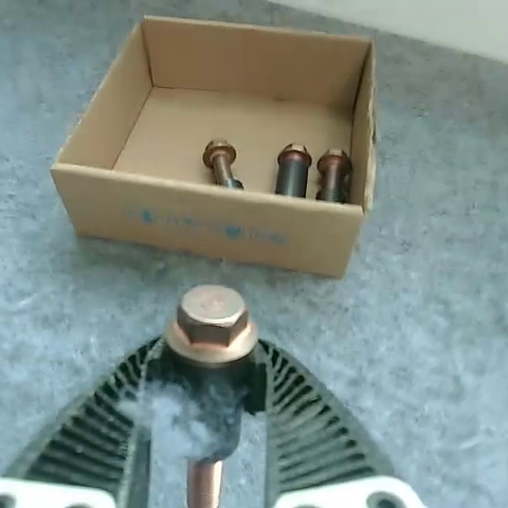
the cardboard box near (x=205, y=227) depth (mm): 242
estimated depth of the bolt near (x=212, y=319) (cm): 10.4
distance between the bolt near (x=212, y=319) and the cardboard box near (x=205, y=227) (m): 0.142
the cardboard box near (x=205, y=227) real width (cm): 15.9
